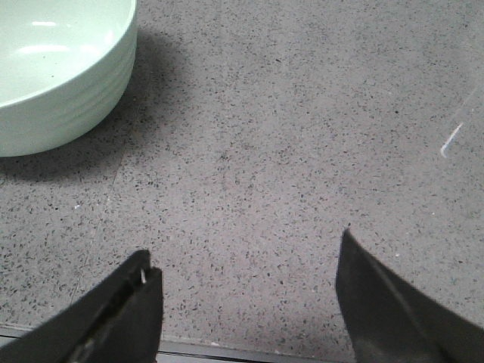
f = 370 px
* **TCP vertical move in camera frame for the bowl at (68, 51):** Up
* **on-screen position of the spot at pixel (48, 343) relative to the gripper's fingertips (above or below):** Below
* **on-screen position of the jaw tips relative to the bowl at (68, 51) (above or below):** Below
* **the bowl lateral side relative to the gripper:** Left
